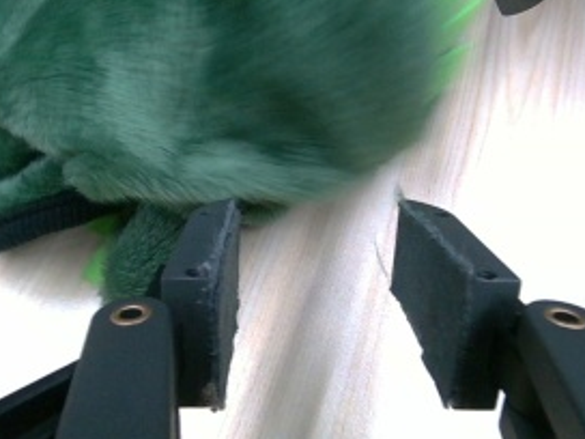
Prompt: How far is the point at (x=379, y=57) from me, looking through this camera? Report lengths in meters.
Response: 0.119 m

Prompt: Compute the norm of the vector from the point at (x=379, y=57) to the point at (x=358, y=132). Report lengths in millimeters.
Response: 21 mm

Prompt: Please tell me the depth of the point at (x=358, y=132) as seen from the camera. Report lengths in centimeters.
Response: 13.0 cm

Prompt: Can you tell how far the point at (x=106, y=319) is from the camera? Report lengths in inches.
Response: 2.7 in

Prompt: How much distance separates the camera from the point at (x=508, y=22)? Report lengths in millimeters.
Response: 216 mm

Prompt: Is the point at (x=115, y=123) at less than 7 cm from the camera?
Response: nope

